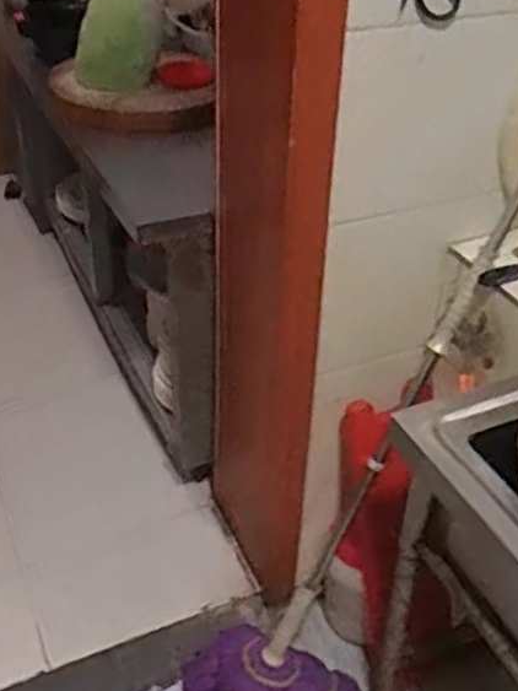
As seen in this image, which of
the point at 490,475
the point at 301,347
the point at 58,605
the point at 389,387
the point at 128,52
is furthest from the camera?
the point at 128,52

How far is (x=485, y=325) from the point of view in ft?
4.405

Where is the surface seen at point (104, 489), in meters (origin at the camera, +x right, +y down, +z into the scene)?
(-0.389, 0.361, 2.051)

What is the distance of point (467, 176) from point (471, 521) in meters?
0.583

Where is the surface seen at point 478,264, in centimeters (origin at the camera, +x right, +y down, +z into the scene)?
(36.6, -13.6, 137.3)

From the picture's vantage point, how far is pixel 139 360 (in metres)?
2.345

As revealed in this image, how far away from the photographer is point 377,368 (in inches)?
61.12

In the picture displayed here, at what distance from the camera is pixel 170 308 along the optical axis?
2.100m

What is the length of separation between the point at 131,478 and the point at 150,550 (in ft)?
0.600

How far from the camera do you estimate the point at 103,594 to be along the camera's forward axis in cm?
202.5

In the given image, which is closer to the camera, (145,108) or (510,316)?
(510,316)

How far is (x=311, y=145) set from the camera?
49.72 inches

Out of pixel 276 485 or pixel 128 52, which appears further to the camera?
pixel 128 52

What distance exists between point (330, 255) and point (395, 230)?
12.4 cm

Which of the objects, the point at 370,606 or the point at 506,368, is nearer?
the point at 506,368

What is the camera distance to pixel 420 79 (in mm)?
1234

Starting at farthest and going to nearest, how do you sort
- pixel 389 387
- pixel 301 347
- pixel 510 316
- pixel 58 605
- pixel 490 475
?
pixel 58 605 → pixel 301 347 → pixel 389 387 → pixel 510 316 → pixel 490 475

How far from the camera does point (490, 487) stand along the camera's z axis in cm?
112.1

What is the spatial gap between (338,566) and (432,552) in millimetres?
387

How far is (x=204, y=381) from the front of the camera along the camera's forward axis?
1.935 metres

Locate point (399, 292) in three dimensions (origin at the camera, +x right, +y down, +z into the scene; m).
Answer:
(0.253, -0.096, 1.477)

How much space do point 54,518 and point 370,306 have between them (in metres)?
1.061

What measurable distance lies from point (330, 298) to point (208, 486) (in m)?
0.744
